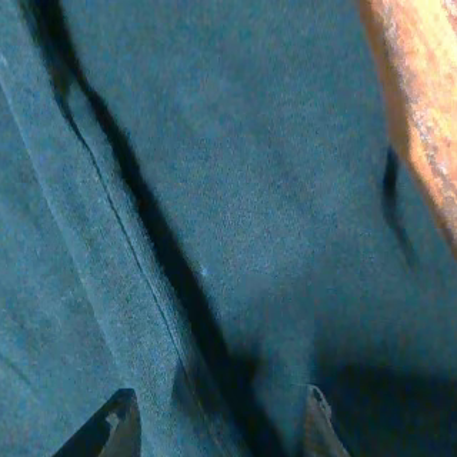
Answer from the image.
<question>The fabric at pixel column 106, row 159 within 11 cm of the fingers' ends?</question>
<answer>yes</answer>
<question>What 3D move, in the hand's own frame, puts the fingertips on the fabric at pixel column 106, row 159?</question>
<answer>2.8 cm left; 4.5 cm up; 4.4 cm forward</answer>
